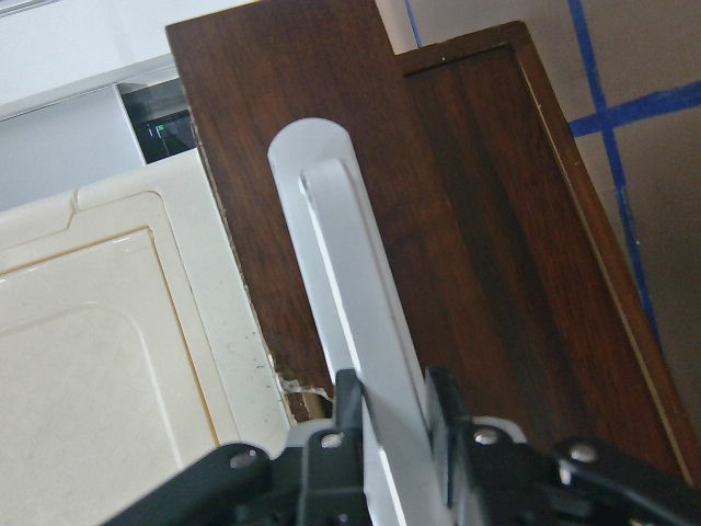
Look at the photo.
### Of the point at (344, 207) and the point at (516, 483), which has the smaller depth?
The point at (516, 483).

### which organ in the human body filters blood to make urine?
the kidneys

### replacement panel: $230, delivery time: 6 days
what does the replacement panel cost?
$230

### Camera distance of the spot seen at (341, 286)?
14.4 centimetres.

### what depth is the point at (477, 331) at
18.2 centimetres.

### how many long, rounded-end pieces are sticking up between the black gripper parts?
just one

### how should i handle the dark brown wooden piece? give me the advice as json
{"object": "dark brown wooden piece", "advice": ["support it from below if you move it", "avoid knocking its edges", "watch out for splinters where it's chipped"]}

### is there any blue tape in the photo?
yes, there are strips of blue tape on the brown surface at the right.

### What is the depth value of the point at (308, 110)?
18.4 centimetres.

